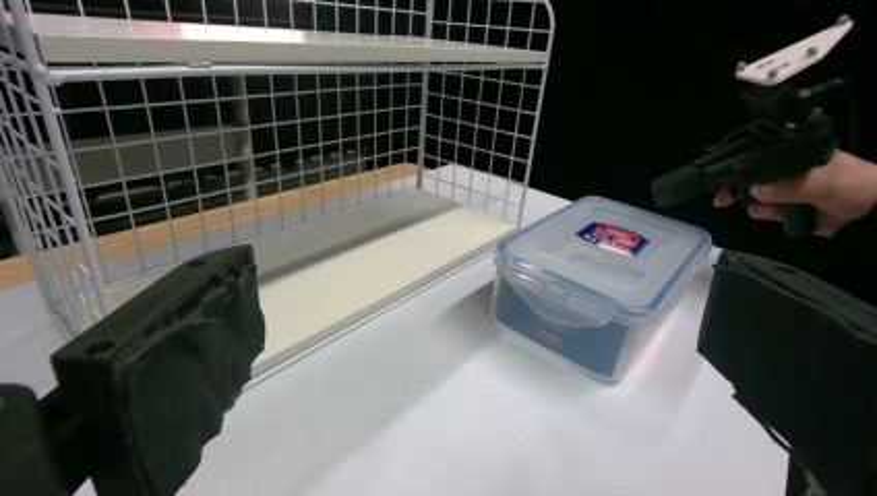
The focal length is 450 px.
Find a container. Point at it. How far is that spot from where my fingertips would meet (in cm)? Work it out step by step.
Where the fingertips would meet: at (476, 278), depth ≈ 11.4 cm
Container: at (594, 269), depth ≈ 32.7 cm
Ahead = object depth − fingertip depth = 32.7 − 11.4 = 21.3 cm
Right of the fingertips ≈ 10.4 cm
Down from the fingertips ≈ 0.8 cm
Straight-line distance = √(ahead² + right² + down²) = √(21.3² + 10.4² + 0.8²) = 23.7 cm
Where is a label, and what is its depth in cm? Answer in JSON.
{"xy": [611, 236], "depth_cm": 38.0}
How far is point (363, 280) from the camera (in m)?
0.38
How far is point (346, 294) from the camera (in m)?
0.36
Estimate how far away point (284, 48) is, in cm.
22.6
